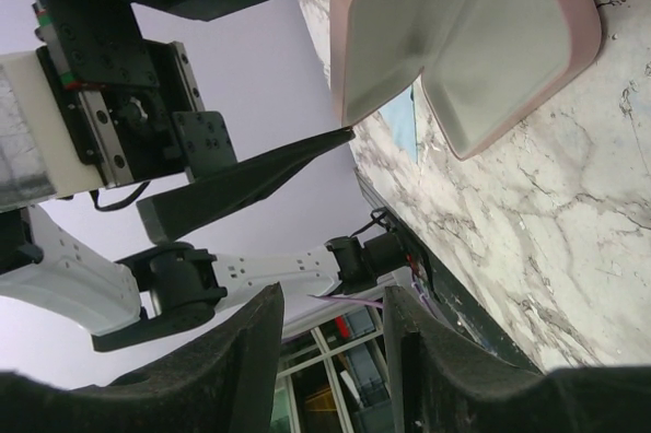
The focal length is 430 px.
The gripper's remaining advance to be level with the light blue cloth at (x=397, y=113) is 12.1 inches.
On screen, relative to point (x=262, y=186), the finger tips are lower.
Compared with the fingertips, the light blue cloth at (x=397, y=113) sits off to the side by 2.3 inches right.
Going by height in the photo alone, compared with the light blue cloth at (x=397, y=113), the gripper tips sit lower.
